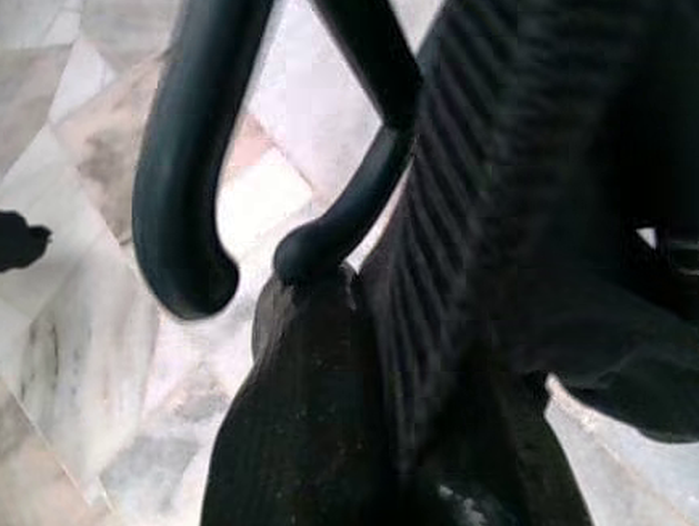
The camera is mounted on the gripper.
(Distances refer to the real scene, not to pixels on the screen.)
how far point (114, 438) from point (182, 464)
Answer in a sentence.
The actual distance between point (114, 438) and point (182, 464) is close to 13.2 cm.

Point (216, 341) is how far from point (87, 113)? Tell me briefly.
distance from point (87, 113) to point (216, 341) is roughly 51.3 cm

Relative to the camera, is point (225, 94) nearer than point (87, 113)?
yes

what's the real distance point (568, 90) to point (482, 105)
Answer in a sentence.
The real-world distance between point (568, 90) and point (482, 105) is approximately 0.9 cm.

Relative to the camera, is point (114, 438) farther off than point (482, 105)?
yes

Camera distance of point (182, 464)? Tell me briefly.
The distance from the camera to point (182, 464) is 88.7 cm.

Estimate the camera's range to point (216, 341). Tell me briefly.
The z-distance from the camera to point (216, 341) is 89.9 cm.

